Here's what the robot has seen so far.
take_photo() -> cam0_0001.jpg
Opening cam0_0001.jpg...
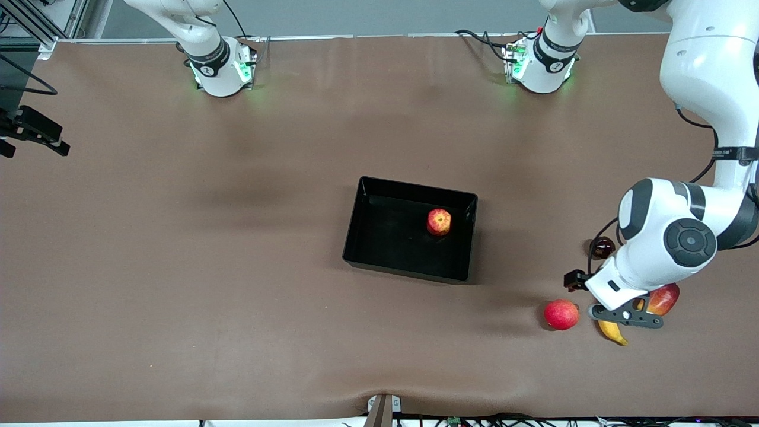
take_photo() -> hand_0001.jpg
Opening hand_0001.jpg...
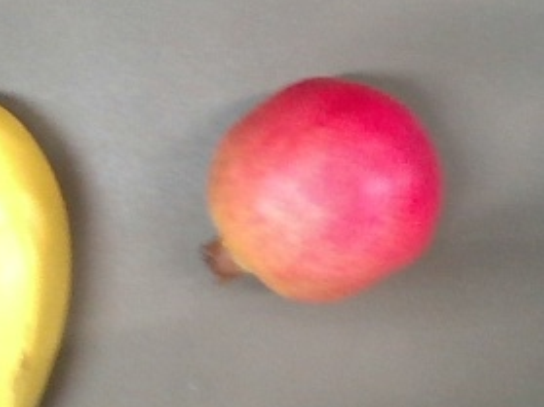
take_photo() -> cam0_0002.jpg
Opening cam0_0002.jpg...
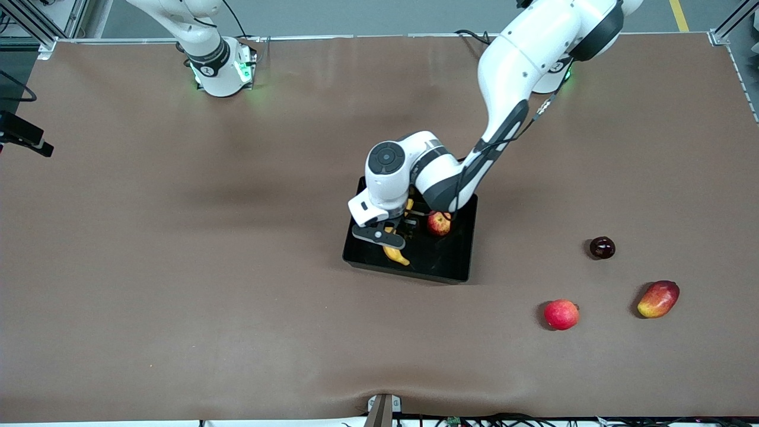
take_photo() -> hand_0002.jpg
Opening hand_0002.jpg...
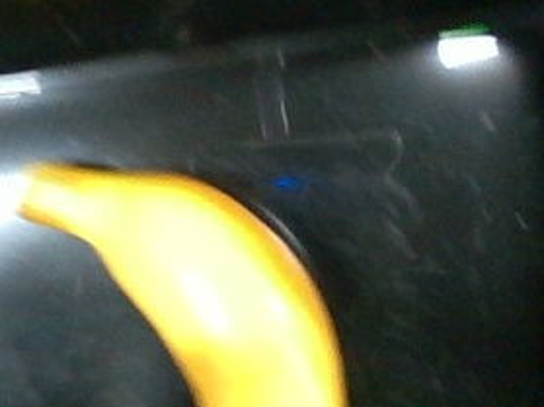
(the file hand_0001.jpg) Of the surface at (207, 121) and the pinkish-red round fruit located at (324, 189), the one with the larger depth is the surface at (207, 121).
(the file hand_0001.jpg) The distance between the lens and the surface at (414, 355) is 30.3 centimeters.
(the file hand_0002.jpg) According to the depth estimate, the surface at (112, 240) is 19.4 centimeters from the camera.
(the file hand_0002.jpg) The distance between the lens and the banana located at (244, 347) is 18.3 centimeters.
